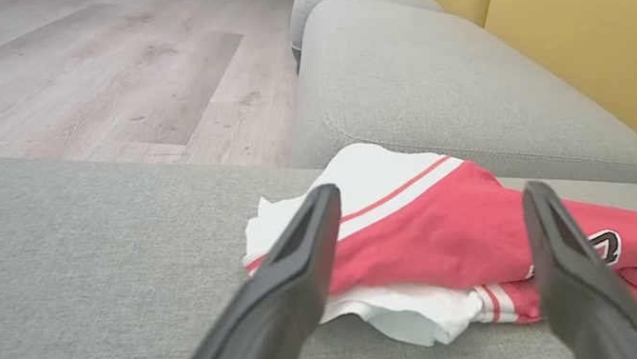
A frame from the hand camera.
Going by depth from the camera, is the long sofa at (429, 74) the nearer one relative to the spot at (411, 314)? no
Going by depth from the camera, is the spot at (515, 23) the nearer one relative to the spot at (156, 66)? yes
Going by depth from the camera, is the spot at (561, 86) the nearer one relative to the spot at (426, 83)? no
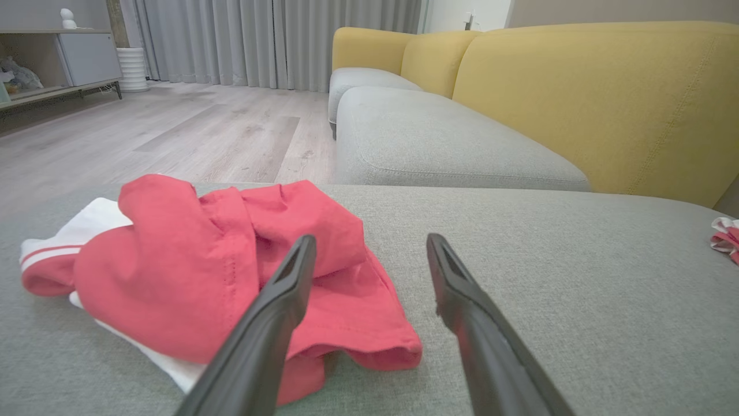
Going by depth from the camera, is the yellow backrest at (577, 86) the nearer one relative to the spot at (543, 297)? no
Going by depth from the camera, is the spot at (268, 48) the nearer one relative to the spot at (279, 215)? no
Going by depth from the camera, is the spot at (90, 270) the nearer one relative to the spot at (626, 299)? yes
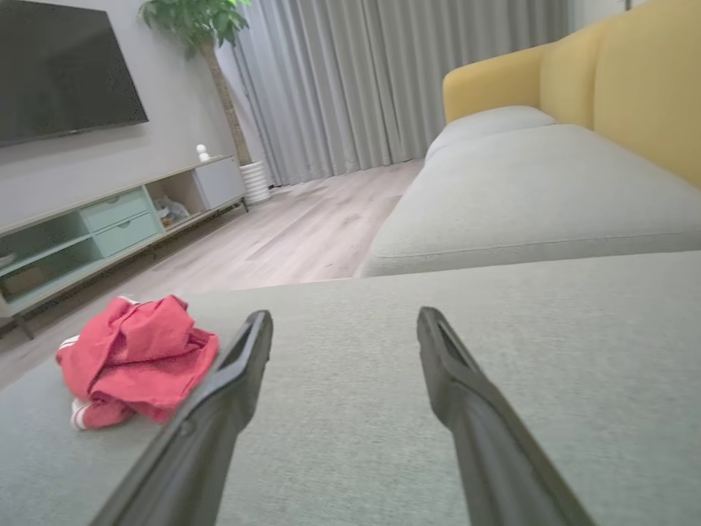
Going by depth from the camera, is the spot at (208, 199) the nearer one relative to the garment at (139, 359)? no
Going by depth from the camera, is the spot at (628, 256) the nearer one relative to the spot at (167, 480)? no
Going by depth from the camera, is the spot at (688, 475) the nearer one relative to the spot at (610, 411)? yes
